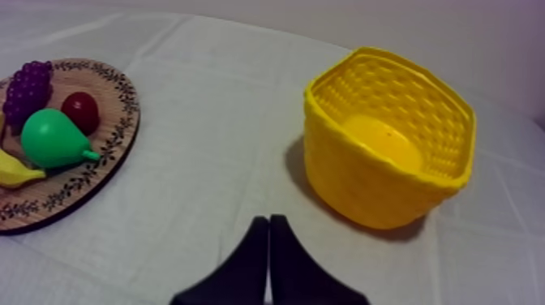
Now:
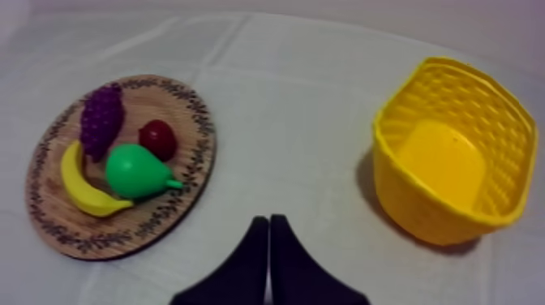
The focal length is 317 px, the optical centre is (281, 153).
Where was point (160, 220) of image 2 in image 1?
[71, 191]
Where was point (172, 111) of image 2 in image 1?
[99, 92]
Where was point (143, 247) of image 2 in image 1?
[49, 219]
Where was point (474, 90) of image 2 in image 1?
[410, 84]
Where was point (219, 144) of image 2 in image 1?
[142, 123]
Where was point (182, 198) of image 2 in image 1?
[97, 170]
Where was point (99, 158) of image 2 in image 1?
[18, 131]
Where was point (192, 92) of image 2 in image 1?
[122, 75]
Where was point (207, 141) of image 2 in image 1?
[130, 119]
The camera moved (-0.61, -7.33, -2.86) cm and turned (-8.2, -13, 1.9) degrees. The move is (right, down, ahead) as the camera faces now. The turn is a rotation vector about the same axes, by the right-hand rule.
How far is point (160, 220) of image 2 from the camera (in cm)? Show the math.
In image 1: (71, 191)
Lens distortion: too large to triangulate
Depth ≈ 33.6 cm
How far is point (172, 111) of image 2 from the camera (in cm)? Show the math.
In image 1: (99, 92)
Lens distortion: too large to triangulate
Depth ≈ 43.5 cm
